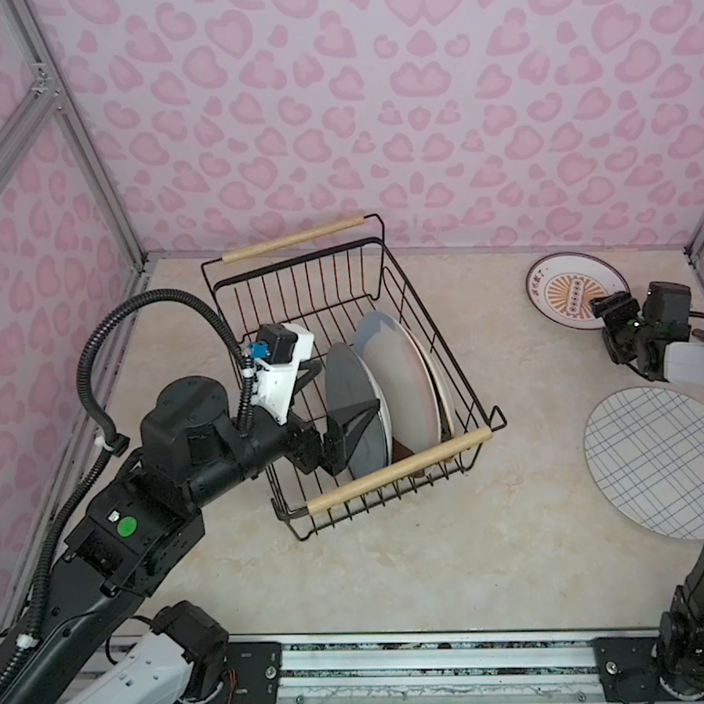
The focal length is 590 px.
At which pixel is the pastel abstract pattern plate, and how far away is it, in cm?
(408, 367), 80.7 cm
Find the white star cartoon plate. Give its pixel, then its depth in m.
(436, 384), 0.785 m
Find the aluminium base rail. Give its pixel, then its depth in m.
(470, 673), 0.758 m
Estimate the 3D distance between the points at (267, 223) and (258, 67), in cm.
33.5
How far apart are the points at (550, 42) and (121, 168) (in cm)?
79.3
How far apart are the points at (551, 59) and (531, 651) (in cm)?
88.1
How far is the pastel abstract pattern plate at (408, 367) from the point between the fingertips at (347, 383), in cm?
17.0
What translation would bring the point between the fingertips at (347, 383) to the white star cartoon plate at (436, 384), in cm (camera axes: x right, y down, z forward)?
11.0, 1.9, 13.2
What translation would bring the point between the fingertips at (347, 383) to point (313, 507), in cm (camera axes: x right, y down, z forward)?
-4.2, 15.2, 4.0
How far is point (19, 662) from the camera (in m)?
0.420
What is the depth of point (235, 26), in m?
0.911
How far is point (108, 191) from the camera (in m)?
1.117
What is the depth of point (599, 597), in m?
0.812
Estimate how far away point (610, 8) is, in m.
0.897
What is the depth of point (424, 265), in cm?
120.9
